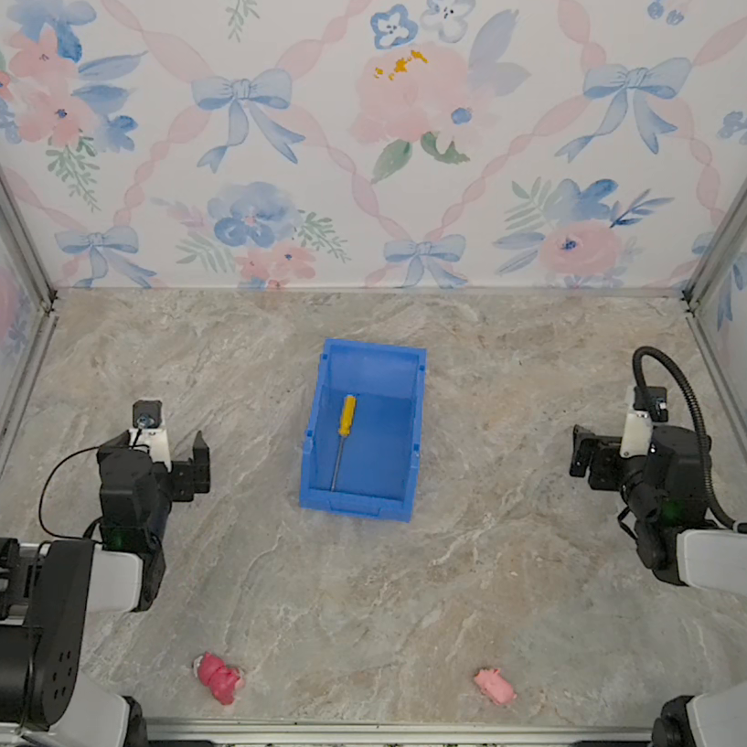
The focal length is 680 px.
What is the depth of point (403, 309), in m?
1.205
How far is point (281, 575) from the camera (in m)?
0.905
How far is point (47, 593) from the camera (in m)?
0.485
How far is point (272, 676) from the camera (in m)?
0.826
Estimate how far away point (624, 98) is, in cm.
97.8
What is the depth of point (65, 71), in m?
0.948
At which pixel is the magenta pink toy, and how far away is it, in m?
(224, 682), 0.791 m
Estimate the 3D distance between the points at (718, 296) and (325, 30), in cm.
82.2
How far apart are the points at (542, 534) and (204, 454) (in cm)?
47.3
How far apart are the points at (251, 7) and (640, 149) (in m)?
0.607
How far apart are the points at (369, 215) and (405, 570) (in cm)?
57.2
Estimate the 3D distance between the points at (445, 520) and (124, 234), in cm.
70.6
